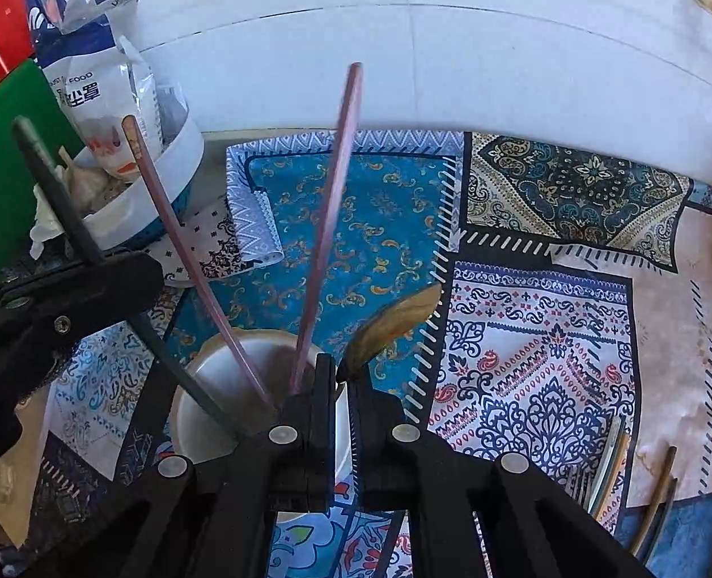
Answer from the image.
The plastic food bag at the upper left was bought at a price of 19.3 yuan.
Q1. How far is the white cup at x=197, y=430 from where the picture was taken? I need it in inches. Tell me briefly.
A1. Roughly 6.3 inches.

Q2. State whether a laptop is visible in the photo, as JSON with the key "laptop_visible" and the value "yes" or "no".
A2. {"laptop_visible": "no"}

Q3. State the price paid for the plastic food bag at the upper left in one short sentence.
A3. The plastic food bag cost 19.3 yuan.

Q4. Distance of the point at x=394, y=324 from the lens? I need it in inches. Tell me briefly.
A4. The point at x=394, y=324 sits about 4.5 inches away.

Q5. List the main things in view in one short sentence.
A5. In view are a black gripper, a round pale container, chopsticks, a fork, a patterned cloth, and a basket holding a plastic bag and garlic.

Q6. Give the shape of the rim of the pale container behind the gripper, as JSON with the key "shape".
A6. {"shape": "round"}

